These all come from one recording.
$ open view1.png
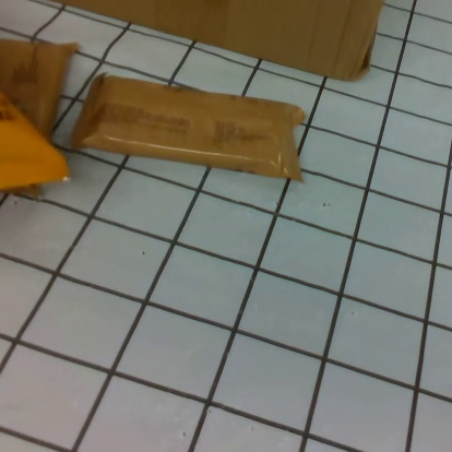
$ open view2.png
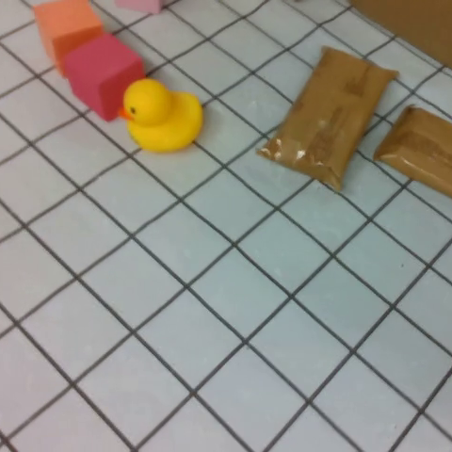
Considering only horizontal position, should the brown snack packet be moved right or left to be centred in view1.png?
right
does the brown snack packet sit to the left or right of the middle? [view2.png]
right
